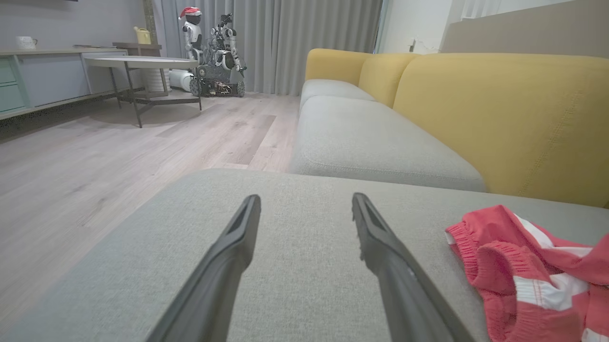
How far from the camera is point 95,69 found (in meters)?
1.855

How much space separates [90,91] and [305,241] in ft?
8.181

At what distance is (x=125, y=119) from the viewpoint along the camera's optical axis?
1.838m

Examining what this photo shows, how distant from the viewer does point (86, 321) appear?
0.642ft

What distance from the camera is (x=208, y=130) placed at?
1780mm

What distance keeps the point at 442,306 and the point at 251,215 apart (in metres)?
0.069

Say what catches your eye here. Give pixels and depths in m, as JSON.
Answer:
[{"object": "garment", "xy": [523, 270], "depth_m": 0.185}, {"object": "table", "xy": [143, 64], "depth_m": 1.579}]

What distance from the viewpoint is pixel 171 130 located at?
5.648ft

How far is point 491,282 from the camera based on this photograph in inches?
8.81

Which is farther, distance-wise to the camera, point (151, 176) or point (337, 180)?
point (151, 176)

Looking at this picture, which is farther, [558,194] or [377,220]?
[558,194]

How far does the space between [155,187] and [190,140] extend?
24.39 inches

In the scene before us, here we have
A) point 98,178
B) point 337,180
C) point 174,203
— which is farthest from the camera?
point 98,178

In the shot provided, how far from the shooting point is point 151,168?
3.916 ft

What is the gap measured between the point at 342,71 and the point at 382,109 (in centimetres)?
160.8

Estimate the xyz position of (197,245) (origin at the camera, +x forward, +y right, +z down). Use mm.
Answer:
(281, -130, 79)

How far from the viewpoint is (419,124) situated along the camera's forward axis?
1151 mm

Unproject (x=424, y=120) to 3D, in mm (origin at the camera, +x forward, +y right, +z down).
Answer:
(1110, 578, -295)
